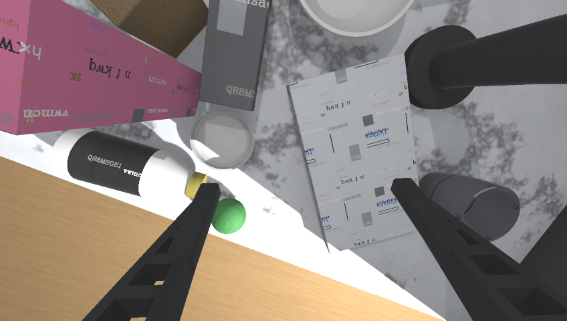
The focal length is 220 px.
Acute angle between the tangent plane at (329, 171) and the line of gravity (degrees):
90
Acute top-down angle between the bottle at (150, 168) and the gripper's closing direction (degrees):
20
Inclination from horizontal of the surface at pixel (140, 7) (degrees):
90
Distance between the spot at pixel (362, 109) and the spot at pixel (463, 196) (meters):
0.137
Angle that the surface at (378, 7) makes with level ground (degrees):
48
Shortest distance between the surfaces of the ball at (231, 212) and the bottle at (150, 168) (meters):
0.019
